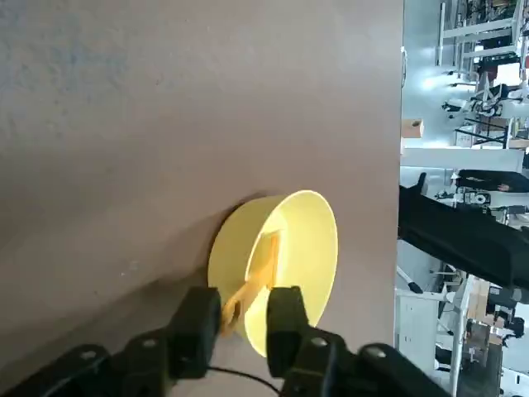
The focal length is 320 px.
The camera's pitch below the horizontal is 38 deg.
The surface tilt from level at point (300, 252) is 69 deg.
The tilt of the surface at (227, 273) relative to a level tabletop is 76 deg.
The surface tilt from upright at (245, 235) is 15 deg.
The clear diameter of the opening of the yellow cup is 10.9 cm.
